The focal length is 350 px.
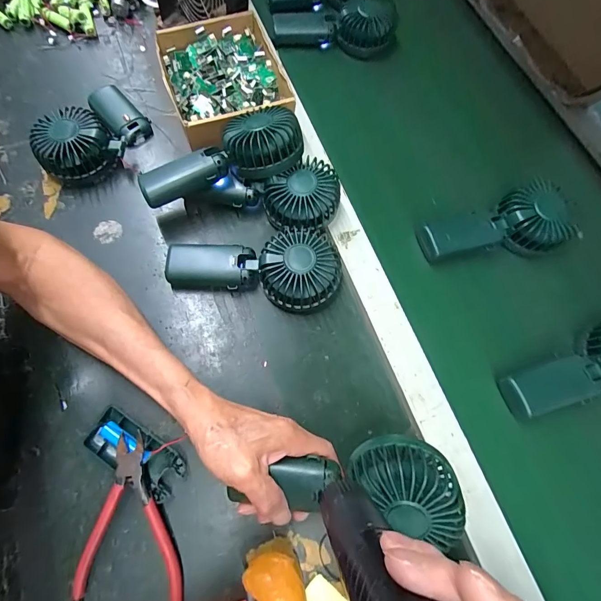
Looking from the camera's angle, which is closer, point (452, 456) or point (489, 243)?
point (452, 456)

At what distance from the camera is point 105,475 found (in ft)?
1.052

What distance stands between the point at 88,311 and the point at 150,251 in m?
0.111

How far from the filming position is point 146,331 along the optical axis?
0.315 meters

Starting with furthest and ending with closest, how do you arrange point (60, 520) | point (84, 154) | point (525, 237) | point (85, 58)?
1. point (85, 58)
2. point (525, 237)
3. point (84, 154)
4. point (60, 520)

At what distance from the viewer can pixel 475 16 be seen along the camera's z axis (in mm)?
593

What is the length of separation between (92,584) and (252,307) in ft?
0.920

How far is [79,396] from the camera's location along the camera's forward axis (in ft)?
1.104

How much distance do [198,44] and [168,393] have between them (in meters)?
0.438

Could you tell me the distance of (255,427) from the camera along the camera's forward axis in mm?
289

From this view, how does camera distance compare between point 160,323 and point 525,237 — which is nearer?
point 160,323

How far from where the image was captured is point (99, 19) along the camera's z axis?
19.19 inches

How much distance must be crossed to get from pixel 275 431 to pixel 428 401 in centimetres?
17.0

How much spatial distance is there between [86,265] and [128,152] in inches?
7.87

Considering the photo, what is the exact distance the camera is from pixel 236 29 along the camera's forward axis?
0.447 m

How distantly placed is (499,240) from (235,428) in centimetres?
35.7

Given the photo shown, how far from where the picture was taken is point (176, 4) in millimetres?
486

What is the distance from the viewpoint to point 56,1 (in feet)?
1.547

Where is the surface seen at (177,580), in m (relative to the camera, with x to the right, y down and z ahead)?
(-0.107, 0.241, 0.306)

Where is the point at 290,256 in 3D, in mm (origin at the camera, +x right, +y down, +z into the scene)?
(-12, -46, 360)

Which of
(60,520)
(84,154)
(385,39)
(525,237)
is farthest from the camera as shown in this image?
(385,39)

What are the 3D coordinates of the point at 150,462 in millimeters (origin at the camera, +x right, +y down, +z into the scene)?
(-142, 151, 327)

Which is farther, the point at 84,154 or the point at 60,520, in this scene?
the point at 84,154
